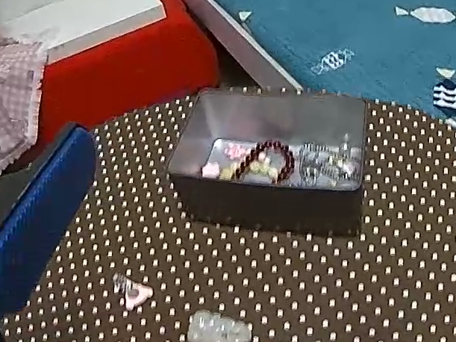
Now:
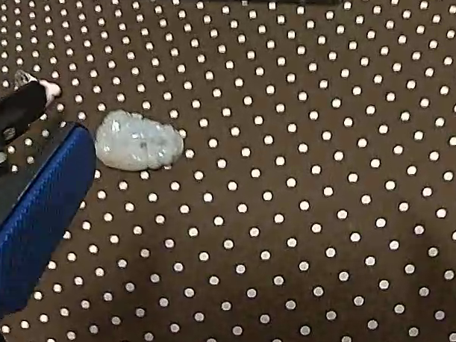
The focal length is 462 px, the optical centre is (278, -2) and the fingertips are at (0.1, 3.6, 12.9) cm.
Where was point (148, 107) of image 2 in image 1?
[223, 307]
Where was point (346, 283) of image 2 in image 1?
out of view
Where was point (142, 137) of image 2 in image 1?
[223, 330]
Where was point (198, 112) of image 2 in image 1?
[260, 312]
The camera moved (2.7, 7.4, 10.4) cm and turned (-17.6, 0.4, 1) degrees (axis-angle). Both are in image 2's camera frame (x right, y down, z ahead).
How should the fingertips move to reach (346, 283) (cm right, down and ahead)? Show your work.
Match in image 1: out of view, so can't triangulate
Depth: about 15.4 cm
Right of the camera: about 2.7 cm
Down from the camera: about 11.1 cm
From the fingertips = (right, down, depth) - fingertips = (2.7, 11.1, 15.4) - (0.1, 3.6, 12.9) = (2.6, 7.5, 2.5) cm
Would the fingertips close on that exact spot? no
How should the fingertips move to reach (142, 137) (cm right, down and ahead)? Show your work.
Match in image 1: (223, 330)
Lens distortion: noticeable, but triangulation still works here
With the camera's turn undone = (223, 330) rotated by (17.6, -0.4, -1) degrees = (232, 150)
Disparity in x = 232 - 142 = 90 px
Pixels from centre = 232 - 278 = -46 px
Depth = (focal length * move right - pixels from centre * move ahead) / disparity = (462 * 2.7 - (-46) * 10.4) / 90 = (1247.4 - (-478.4)) / 90 = 1725.8 / 90 = 19.2 cm
Right of the camera: about -6.0 cm
Down from the camera: about 6.2 cm
From the fingertips = (right, down, depth) - fingertips = (-6.0, 6.2, 19.2) - (0.1, 3.6, 12.9) = (-6.1, 2.6, 6.3) cm
Would the fingertips close on that exact spot? no
